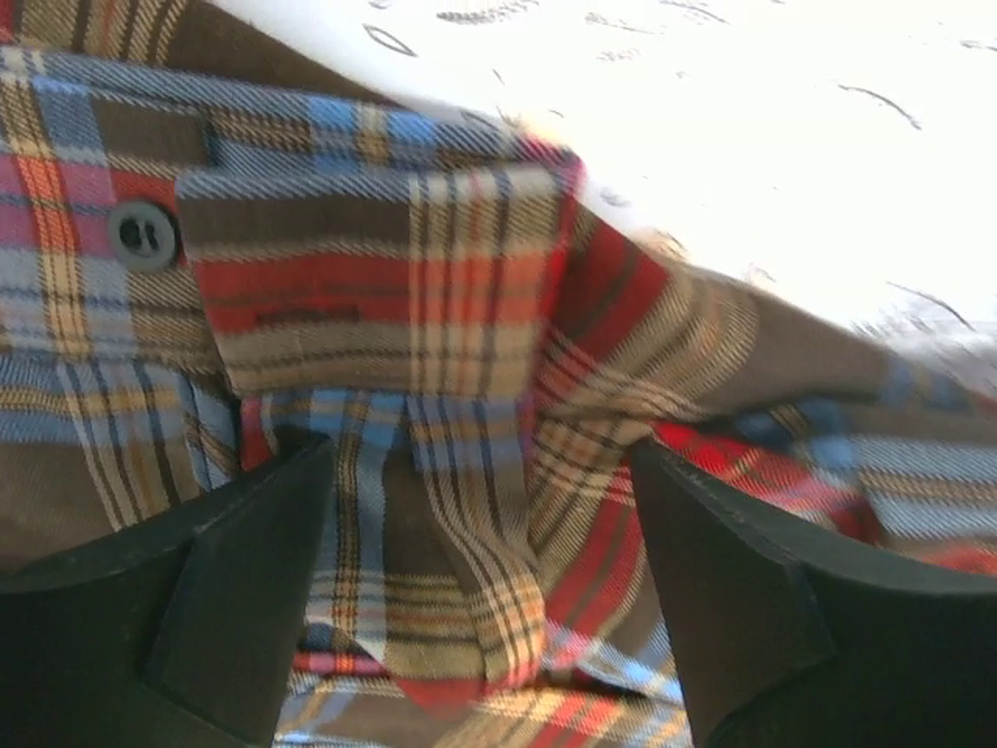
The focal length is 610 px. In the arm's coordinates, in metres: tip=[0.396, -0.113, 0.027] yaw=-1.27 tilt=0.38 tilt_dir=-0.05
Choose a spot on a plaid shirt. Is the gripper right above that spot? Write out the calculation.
Plaid shirt: pixel (396, 284)
Spot straight below the gripper: (480, 453)
Gap right in the image ~ -0.017 m
Gap up in the image ~ 0.048 m
Image right, in the arm's axes = (cos(yaw), sin(yaw)) = (cos(-1.27), sin(-1.27)) = (0.296, -0.955)
Image up, in the arm's axes = (-sin(yaw), cos(yaw)) = (0.955, 0.296)
Move = gap right * image right + gap up * image up = -0.017 * (0.296, -0.955) + 0.048 * (0.955, 0.296) = (0.041, 0.030) m
New position = tip + move = (0.396, -0.113) + (0.041, 0.030) = (0.437, -0.083) m
Length of the move = sqrt(0.041**2 + 0.030**2) = 0.051 m
Lined up (within 0.02 m)? 0.051 >= 0.02, so no
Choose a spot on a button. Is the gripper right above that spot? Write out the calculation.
Button: pixel (140, 226)
Spot straight below the gripper: (480, 453)
Gap right in the image ~ -0.064 m
Gap up in the image ~ 0.058 m
Image right, in the arm's axes = (cos(yaw), sin(yaw)) = (cos(-1.27), sin(-1.27)) = (0.296, -0.955)
Image up, in the arm's axes = (-sin(yaw), cos(yaw)) = (0.955, 0.296)
Move = gap right * image right + gap up * image up = -0.064 * (0.296, -0.955) + 0.058 * (0.955, 0.296) = (0.036, 0.078) m
New position = tip + move = (0.396, -0.113) + (0.036, 0.078) = (0.432, -0.035) m
Length of the move = sqrt(0.036**2 + 0.078**2) = 0.086 m
Lined up (within 0.02 m)? 0.086 >= 0.02, so no
